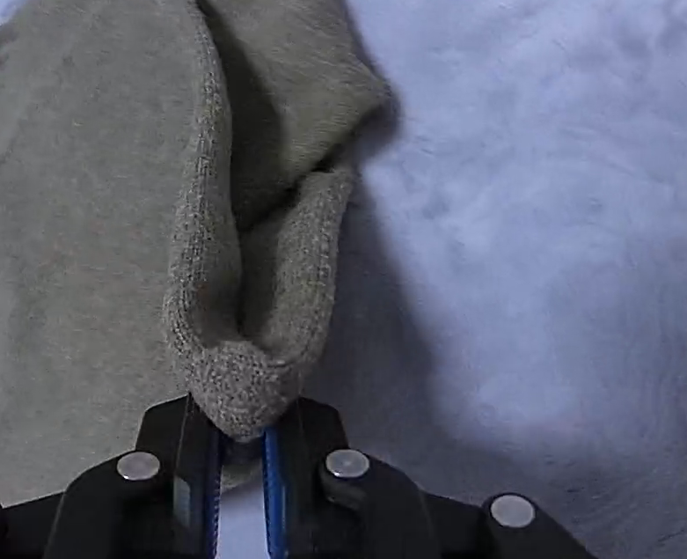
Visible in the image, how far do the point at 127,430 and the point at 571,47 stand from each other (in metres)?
0.191

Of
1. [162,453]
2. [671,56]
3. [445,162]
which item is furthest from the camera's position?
[445,162]

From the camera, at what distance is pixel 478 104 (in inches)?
5.44

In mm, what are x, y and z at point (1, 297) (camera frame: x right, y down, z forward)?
(-174, 13, 238)

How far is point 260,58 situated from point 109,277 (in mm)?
102

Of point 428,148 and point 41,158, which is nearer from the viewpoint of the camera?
point 428,148

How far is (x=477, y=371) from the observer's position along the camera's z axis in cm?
13.1

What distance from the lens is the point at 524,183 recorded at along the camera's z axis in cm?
13.0

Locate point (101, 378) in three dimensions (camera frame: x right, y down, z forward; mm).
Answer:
(-93, 41, 194)

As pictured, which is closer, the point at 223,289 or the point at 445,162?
the point at 223,289

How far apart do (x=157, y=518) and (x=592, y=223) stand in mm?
110

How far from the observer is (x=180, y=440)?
90 millimetres

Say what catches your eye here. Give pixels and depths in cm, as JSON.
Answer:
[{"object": "sweater", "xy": [242, 380], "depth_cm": 10.0}]

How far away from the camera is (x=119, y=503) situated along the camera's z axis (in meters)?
0.069

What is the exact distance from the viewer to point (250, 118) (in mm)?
159

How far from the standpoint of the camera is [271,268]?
0.137 metres

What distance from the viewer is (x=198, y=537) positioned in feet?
0.231

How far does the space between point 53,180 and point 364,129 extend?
0.153 meters
